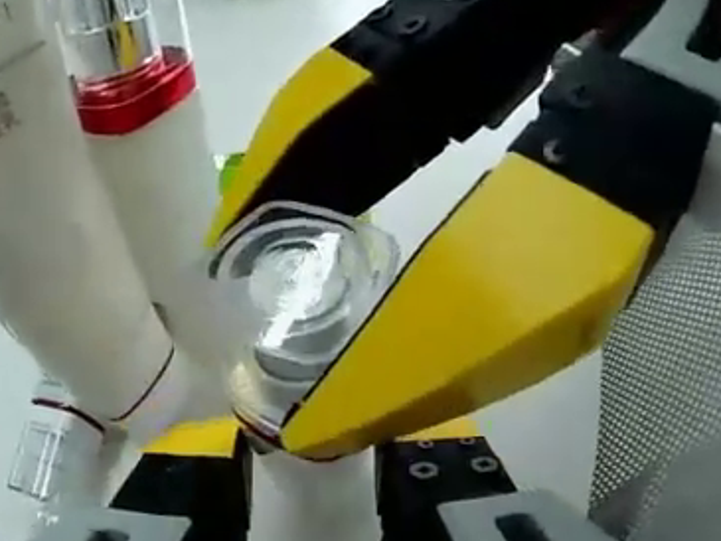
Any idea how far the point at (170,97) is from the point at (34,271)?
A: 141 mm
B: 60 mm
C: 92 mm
B
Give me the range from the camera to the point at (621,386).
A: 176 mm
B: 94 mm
A
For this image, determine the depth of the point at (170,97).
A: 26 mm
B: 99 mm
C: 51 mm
B
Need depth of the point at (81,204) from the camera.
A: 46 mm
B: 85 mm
B
